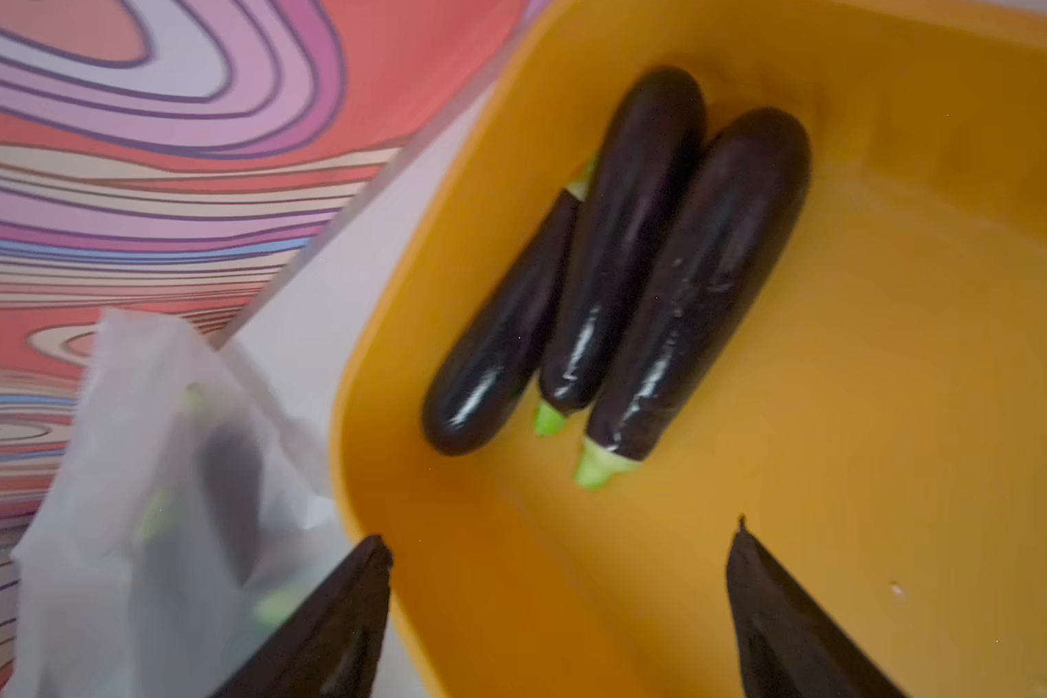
Q1. What gripper opening do I need for the dark purple eggplant seen at column 742, row 202?
A. 1.8cm B. 14.9cm C. 7.4cm D. 3.7cm
A1. D

Q2. Along the viewing direction, how far away is the yellow tray?
A. 15.3cm B. 115.1cm C. 29.9cm D. 58.7cm
A2. A

